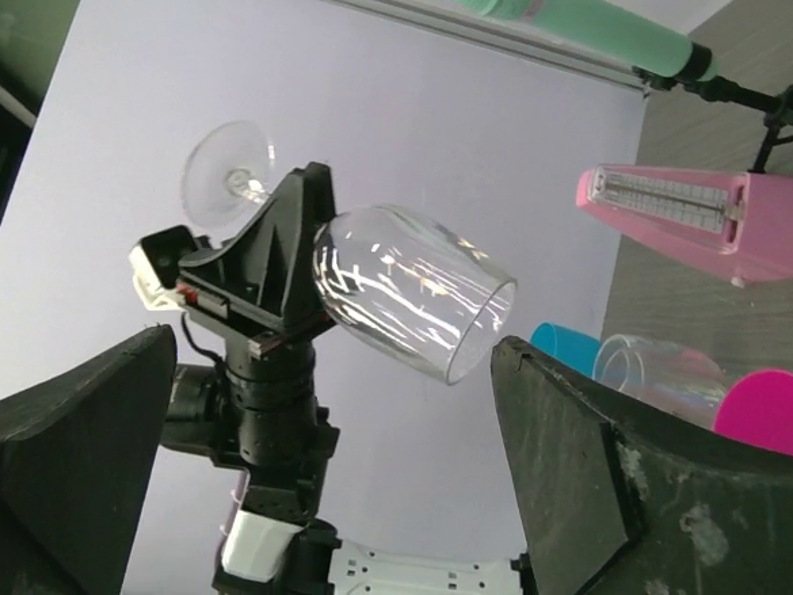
Camera-to-pink cup range?
13.6 in
How far must the arm move sideways so the gripper is aligned with the pink cup?
Right by 10.5 in
